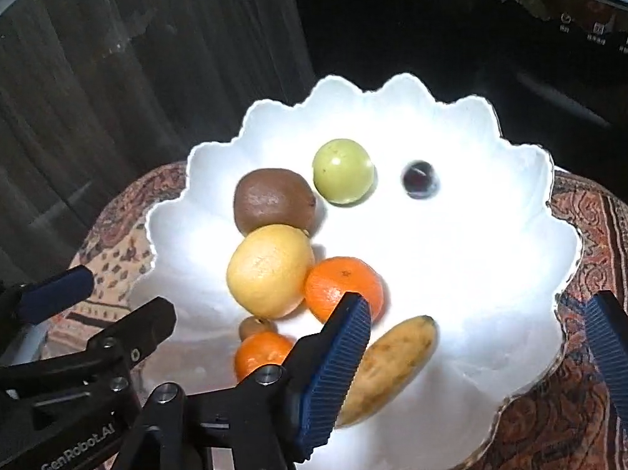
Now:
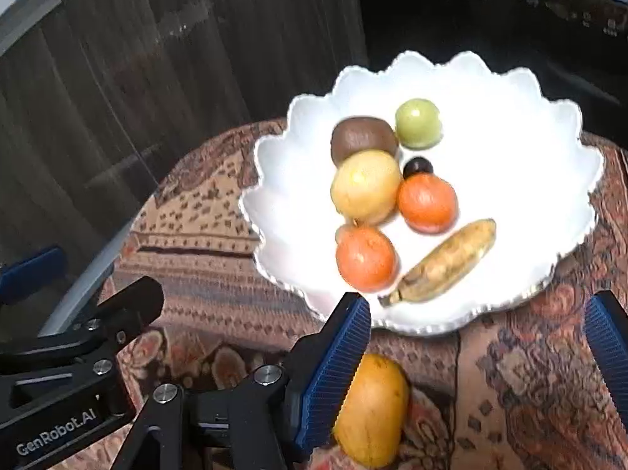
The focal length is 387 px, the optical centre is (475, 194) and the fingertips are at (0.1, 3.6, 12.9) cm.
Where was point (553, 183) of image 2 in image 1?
[512, 264]
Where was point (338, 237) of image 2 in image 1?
[242, 334]
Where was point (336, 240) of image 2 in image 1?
[240, 338]
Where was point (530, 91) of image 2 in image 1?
[486, 128]
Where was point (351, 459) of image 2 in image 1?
out of view
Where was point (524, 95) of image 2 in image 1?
[478, 133]
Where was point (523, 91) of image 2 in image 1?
[477, 128]
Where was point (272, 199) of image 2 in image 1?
[171, 280]
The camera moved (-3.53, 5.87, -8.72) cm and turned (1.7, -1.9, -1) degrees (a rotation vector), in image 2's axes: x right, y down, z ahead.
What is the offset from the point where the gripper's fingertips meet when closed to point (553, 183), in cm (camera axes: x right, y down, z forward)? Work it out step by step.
In image 1: (512, 264)
Lens distortion: small
Corrected for the turn = (512, 264) rotated by (-1.7, 1.9, 1) degrees = (524, 277)
Parallax in y = 277 - 183 = 94 px
Pixels from centre = 277 - 194 = 83 px
Depth = (focal length * move down - pixels from centre * move ahead) / parallax = (387 * 5.87 - 83 * (-8.72)) / 94 = (2271.69 - (-723.76)) / 94 = 2995.45 / 94 = 31.9 cm
Right of the camera = (x - centre x) * depth / focal length = (553 - 475) * 31.9 / 387 = 6.4 cm
Down from the camera = (y - centre y) * depth / focal length = (183 - 194) * 31.9 / 387 = -0.9 cm
Offset = (right, down, depth) - fingertips = (6.4, -0.9, 31.9) - (0.1, 3.6, 12.9) = (6.3, -4.5, 19.0) cm
Between the fingers? no
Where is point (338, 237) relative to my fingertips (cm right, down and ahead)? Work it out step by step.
In image 1: (242, 334)
Lens distortion: too large to triangulate
Estimated depth: about 29.1 cm
Right of the camera: about -10.8 cm
Down from the camera: about 3.4 cm
Offset = (right, down, depth) - fingertips = (-10.8, 3.4, 29.1) - (0.1, 3.6, 12.9) = (-10.9, -0.2, 16.2) cm
Between the fingers? no
